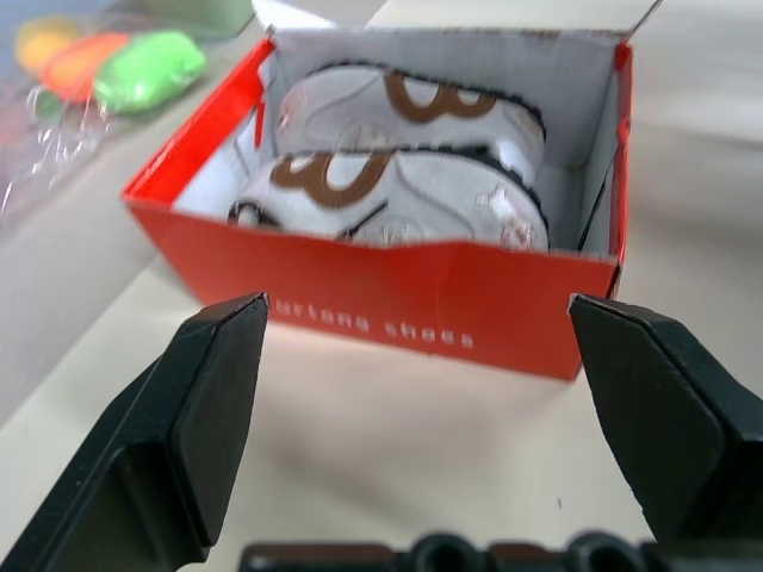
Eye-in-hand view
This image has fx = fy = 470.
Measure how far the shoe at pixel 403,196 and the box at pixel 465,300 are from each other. 57 millimetres.
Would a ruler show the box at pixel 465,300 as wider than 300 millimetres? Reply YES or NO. NO.
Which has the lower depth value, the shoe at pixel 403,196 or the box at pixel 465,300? The box.
